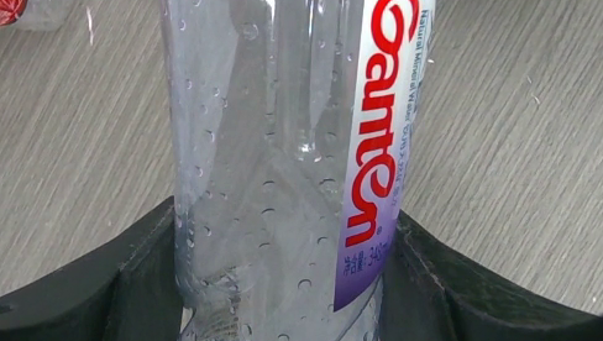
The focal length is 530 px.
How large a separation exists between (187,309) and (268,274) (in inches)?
1.00

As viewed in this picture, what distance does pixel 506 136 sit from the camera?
273mm

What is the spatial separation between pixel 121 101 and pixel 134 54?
0.100 feet

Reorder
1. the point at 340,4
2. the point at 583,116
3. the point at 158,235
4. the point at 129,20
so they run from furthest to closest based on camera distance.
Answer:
the point at 129,20 > the point at 583,116 > the point at 158,235 > the point at 340,4

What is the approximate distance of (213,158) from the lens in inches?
3.78

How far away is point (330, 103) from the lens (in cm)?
8.8

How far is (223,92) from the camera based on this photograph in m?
0.090

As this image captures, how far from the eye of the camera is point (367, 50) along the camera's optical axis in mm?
85

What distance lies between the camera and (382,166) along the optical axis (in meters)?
0.098

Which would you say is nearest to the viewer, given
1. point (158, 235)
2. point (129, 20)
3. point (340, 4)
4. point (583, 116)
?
point (340, 4)

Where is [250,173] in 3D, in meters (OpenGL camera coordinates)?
(-0.009, 0.000, -0.095)

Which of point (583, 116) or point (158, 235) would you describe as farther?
point (583, 116)

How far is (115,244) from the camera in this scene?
0.104 metres

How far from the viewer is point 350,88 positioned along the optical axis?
0.287 feet

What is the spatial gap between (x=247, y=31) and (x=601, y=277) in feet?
0.803

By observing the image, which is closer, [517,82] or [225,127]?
[225,127]

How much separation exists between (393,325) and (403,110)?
4.3cm

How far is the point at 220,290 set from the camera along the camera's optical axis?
0.347ft

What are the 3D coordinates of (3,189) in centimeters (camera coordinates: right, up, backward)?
(-19.8, -1.3, -34.9)

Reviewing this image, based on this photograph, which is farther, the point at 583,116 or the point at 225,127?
the point at 583,116

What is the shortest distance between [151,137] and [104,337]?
0.262 metres

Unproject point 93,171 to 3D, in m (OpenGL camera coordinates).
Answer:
(-0.131, 0.000, -0.332)
